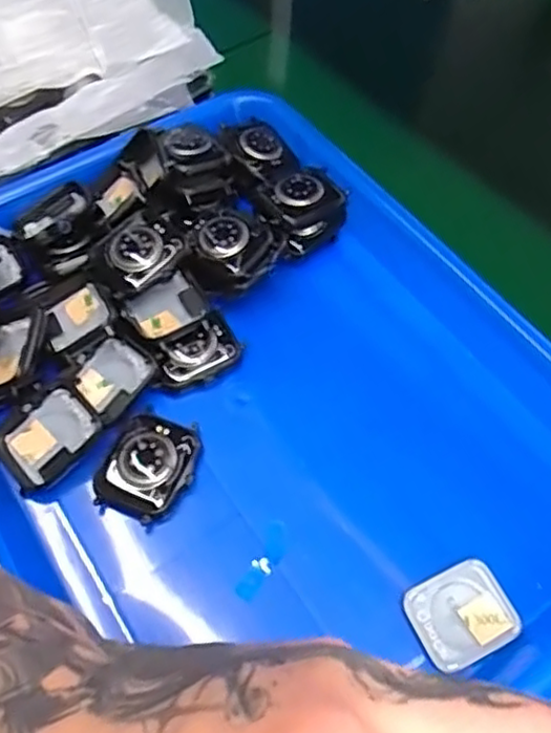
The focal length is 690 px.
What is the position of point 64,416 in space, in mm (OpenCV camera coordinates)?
(-95, 23, 313)

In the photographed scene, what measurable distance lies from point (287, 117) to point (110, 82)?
10.5cm

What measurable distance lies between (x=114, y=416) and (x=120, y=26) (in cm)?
21.8

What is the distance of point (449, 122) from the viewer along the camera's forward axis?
6.858 feet

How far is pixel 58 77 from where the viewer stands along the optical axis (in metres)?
0.372

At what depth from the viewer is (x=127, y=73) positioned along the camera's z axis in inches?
14.77

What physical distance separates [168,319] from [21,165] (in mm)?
121

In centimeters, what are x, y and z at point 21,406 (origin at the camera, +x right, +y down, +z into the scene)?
(-11.3, 1.8, 31.0)

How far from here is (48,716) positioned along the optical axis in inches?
5.94

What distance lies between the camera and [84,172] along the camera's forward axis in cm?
37.6

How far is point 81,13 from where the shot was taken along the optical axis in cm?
38.0

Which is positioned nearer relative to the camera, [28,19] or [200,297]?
[200,297]

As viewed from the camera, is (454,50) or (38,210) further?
(454,50)

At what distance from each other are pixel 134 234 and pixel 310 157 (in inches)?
4.38

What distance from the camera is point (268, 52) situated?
0.913 meters

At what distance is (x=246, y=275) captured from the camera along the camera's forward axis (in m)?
0.335

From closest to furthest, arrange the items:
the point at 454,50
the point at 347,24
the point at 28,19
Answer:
the point at 28,19 < the point at 347,24 < the point at 454,50

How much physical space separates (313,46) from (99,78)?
0.893 metres

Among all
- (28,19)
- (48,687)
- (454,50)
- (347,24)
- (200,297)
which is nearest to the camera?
(48,687)

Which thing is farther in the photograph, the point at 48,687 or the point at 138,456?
the point at 138,456

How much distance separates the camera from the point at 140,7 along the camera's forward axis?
37.6cm

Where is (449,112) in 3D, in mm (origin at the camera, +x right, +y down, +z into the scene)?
(531, -774, 2079)

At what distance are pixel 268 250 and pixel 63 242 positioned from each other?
0.334 ft
